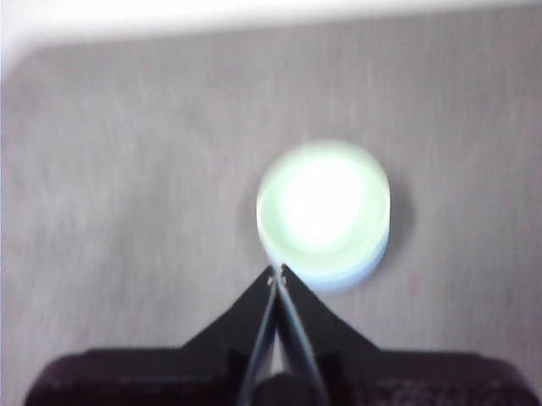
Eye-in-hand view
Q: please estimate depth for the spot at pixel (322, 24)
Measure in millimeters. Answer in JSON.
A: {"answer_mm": 727}
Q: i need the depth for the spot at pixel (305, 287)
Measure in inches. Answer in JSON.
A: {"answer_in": 4.4}
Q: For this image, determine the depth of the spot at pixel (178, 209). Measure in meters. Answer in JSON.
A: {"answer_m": 0.535}
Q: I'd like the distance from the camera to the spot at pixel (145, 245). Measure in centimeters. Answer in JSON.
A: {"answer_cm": 50.7}
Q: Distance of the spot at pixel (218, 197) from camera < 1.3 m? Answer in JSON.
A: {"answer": true}
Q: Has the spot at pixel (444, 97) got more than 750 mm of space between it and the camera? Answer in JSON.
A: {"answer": false}
